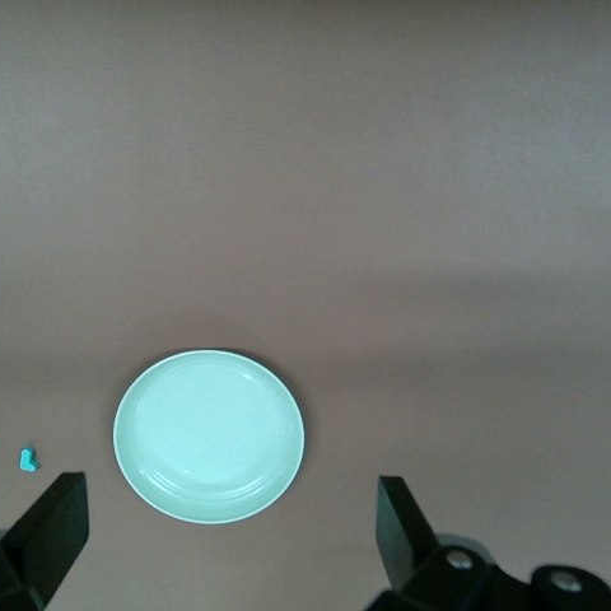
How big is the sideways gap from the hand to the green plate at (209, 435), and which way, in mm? It's 50mm left.
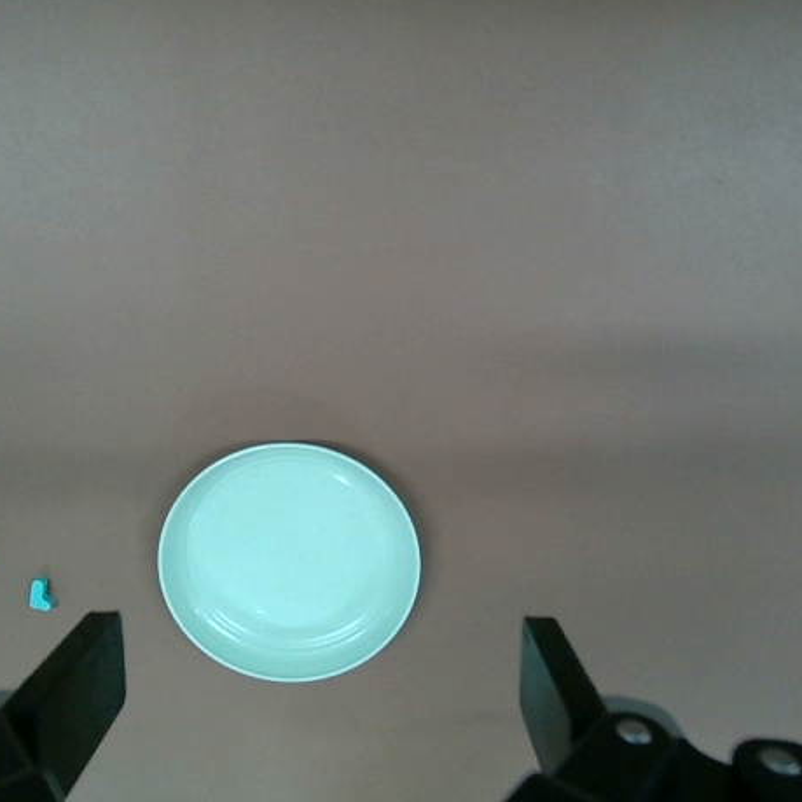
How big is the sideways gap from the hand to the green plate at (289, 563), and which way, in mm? It's 52mm left.
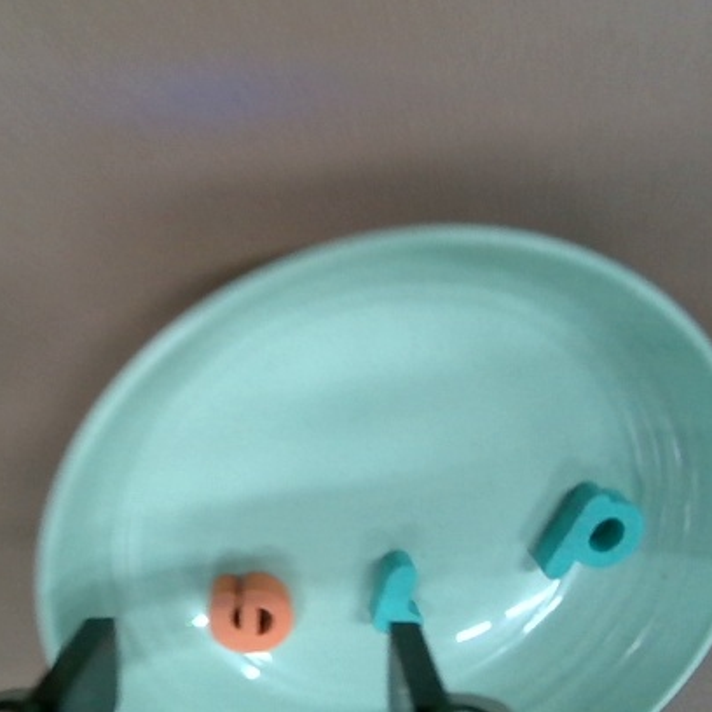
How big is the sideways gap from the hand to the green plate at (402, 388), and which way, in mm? It's 39mm right.
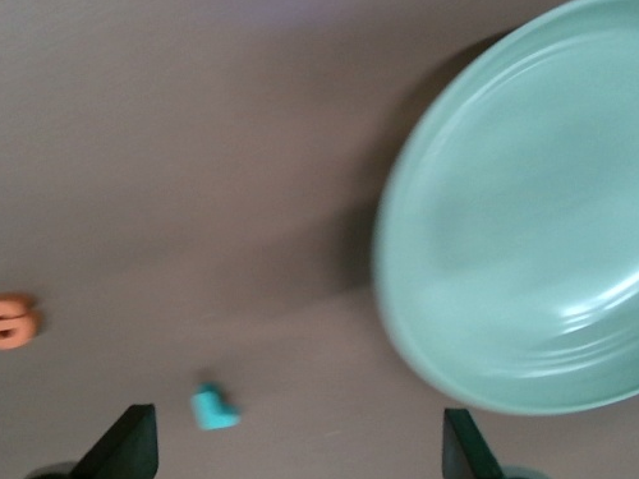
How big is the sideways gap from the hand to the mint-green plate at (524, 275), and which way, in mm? It's 103mm right.
